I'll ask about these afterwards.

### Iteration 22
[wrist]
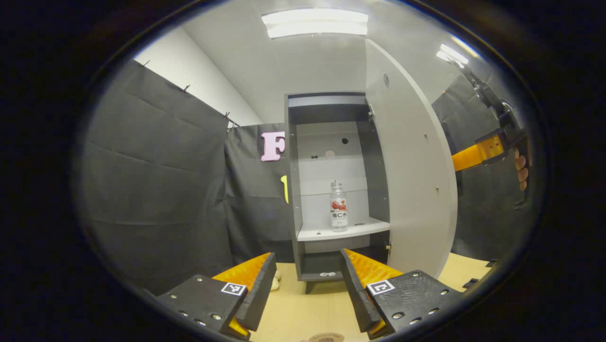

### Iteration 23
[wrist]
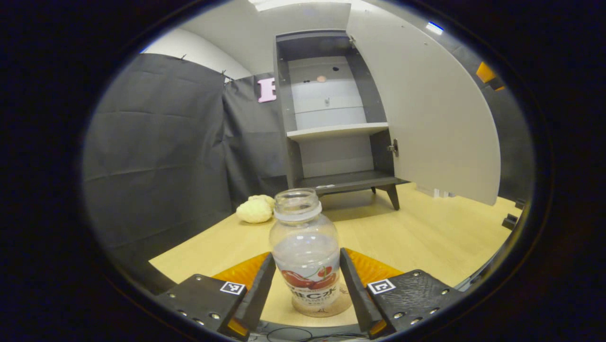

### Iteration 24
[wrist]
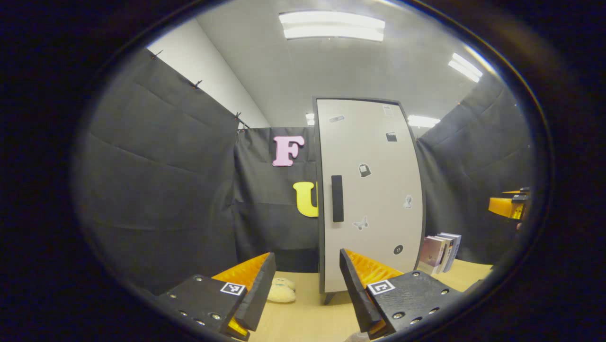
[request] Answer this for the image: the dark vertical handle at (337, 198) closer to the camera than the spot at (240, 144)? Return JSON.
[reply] {"result": true}
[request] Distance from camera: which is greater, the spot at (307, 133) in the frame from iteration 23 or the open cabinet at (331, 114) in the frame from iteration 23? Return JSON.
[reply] {"result": "open cabinet at (331, 114) in the frame from iteration 23"}
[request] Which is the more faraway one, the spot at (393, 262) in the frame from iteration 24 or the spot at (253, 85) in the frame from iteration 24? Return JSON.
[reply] {"result": "spot at (253, 85) in the frame from iteration 24"}
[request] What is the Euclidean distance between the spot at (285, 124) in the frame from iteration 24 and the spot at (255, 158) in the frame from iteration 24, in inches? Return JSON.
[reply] {"result_in": 105.3}
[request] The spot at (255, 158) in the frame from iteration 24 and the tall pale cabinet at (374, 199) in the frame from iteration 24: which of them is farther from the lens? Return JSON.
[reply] {"result": "spot at (255, 158) in the frame from iteration 24"}
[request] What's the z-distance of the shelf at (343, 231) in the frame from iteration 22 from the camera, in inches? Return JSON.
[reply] {"result_in": 20.7}
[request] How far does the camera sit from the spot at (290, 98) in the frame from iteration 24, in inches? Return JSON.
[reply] {"result_in": 110.3}
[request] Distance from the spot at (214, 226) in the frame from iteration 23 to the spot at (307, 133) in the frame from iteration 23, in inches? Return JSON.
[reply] {"result_in": 22.8}
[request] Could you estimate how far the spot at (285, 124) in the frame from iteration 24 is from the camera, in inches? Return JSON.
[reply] {"result_in": 147.0}
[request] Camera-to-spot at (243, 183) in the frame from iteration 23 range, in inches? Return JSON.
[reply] {"result_in": 45.6}
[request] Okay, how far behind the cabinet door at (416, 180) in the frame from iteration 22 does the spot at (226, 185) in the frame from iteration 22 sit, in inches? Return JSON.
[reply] {"result_in": 37.1}
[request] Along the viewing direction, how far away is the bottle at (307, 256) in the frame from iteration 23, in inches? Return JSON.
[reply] {"result_in": 4.1}
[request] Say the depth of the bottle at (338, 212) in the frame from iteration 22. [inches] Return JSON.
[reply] {"result_in": 21.6}
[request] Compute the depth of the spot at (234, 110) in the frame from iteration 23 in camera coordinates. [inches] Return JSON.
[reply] {"result_in": 48.0}
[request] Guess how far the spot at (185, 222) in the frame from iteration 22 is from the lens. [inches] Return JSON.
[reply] {"result_in": 29.6}
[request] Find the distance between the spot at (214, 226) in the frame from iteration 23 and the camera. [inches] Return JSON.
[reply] {"result_in": 21.5}
